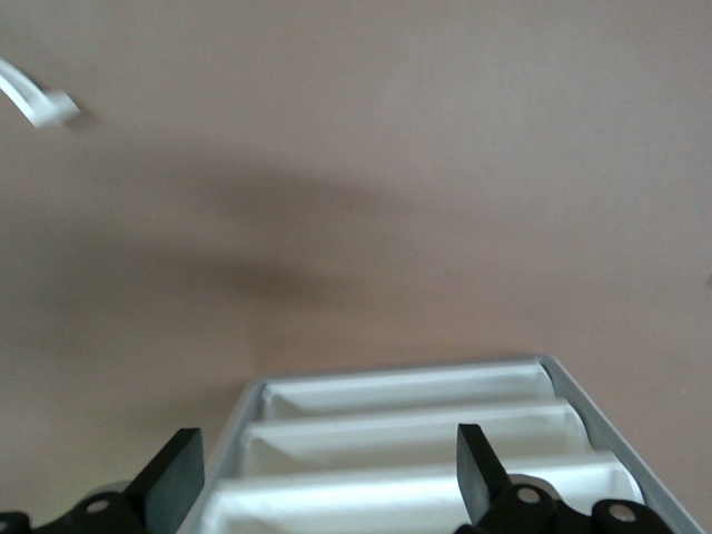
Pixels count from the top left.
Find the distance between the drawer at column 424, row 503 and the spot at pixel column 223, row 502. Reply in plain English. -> Estimated: 0.124 metres.
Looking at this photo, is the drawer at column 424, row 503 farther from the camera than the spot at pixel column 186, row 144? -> Nope
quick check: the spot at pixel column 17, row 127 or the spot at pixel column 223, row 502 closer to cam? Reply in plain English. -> The spot at pixel column 223, row 502 is the nearer one.
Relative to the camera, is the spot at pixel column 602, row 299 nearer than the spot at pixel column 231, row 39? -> Nope
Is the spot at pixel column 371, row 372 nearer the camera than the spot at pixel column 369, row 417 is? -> Nope
